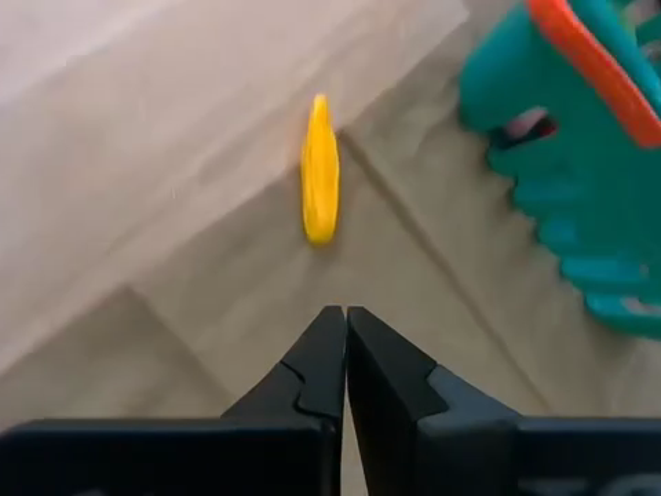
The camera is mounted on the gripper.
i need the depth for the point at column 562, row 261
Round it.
26 centimeters
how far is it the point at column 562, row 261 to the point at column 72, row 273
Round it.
25 centimeters
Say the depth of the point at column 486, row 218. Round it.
24 centimeters
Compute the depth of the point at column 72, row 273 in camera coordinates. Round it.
16 centimeters
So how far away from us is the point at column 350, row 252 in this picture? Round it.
21 centimeters
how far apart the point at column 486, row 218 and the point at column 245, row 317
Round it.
14 centimeters
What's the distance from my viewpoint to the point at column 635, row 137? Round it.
16 centimeters
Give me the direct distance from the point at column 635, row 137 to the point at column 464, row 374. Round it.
13 centimeters
